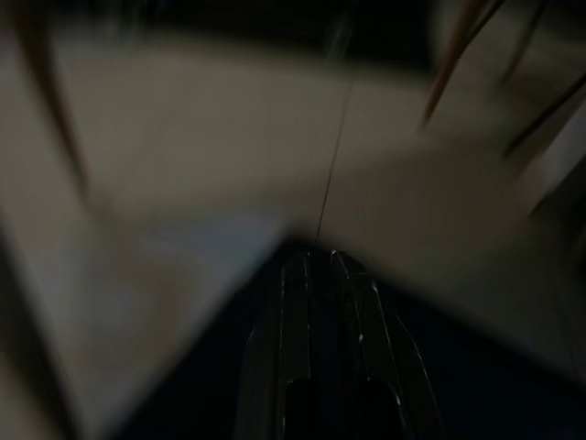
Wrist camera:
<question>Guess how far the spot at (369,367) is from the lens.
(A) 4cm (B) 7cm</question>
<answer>(B) 7cm</answer>
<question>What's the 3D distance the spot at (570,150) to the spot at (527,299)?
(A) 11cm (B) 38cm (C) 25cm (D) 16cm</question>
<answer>(B) 38cm</answer>
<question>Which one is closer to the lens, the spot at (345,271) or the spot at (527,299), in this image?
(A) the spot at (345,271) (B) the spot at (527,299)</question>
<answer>(A) the spot at (345,271)</answer>
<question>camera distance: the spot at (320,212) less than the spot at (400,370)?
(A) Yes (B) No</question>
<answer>(B) No</answer>
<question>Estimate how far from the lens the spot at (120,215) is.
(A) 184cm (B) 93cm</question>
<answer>(B) 93cm</answer>
